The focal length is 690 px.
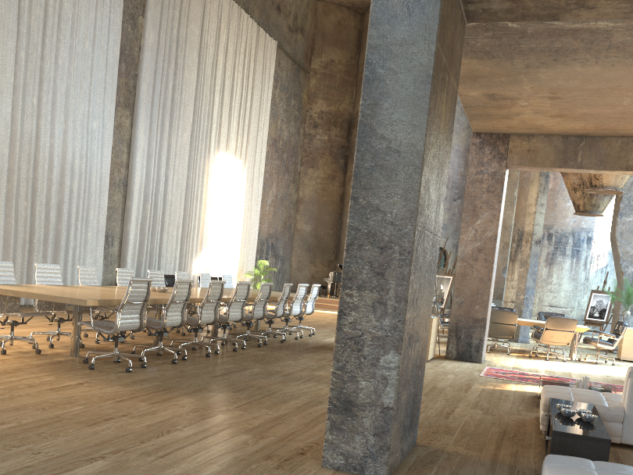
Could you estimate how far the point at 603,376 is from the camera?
37.7 feet

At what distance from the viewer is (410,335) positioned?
4563mm

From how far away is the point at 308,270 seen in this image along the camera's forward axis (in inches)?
1081

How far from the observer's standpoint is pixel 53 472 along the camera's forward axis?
3.72m

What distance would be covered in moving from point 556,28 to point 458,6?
2.46 m

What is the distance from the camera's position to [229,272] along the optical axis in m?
21.6

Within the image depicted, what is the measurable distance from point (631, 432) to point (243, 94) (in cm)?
1746

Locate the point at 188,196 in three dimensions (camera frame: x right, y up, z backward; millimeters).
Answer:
(-3440, 1084, -18655)

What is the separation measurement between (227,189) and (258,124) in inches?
117

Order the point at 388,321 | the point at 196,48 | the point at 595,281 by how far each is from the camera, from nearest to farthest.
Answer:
the point at 388,321
the point at 196,48
the point at 595,281

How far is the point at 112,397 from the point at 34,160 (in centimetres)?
855

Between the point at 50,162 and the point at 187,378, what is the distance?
25.9 ft

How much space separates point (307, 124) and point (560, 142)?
1686 cm

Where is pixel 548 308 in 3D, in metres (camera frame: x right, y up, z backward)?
(8.04, -2.47, -23.99)

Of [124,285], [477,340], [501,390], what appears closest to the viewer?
[501,390]

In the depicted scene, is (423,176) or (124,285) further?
(124,285)

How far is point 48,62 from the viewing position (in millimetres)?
13329

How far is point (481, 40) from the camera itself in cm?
756

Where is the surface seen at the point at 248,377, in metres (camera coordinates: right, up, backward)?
(-0.77, -1.59, -7.65)

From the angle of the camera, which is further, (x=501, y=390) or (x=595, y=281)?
(x=595, y=281)

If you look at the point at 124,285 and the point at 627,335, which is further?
the point at 627,335

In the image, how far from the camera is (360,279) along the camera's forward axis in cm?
443

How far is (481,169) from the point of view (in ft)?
38.9
